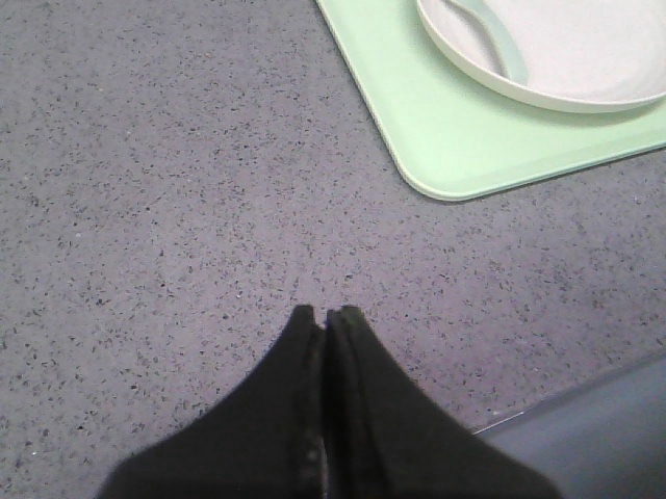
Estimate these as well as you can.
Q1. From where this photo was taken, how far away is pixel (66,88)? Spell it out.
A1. three hundred fifty-four millimetres

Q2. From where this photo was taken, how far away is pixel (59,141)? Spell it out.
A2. three hundred thirty-one millimetres

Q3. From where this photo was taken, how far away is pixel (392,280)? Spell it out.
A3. two hundred ninety-four millimetres

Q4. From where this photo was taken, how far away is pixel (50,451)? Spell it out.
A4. two hundred thirty-nine millimetres

